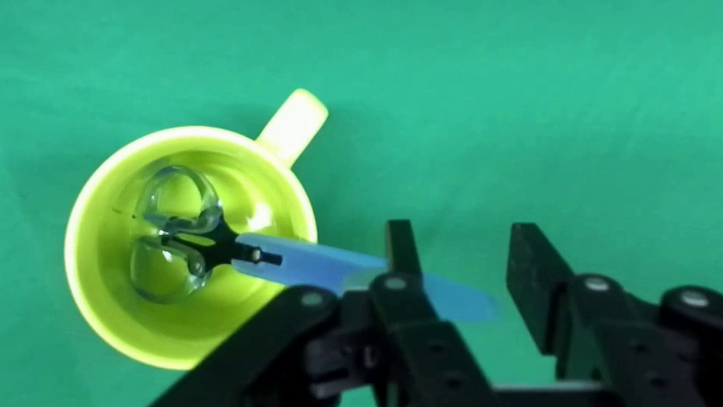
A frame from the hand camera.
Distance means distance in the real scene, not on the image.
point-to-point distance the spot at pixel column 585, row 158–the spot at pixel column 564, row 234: 4.6 cm
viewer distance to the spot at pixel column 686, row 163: 33.4 cm
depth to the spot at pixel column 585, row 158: 32.8 cm
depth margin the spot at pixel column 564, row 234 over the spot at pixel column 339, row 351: 20.7 cm
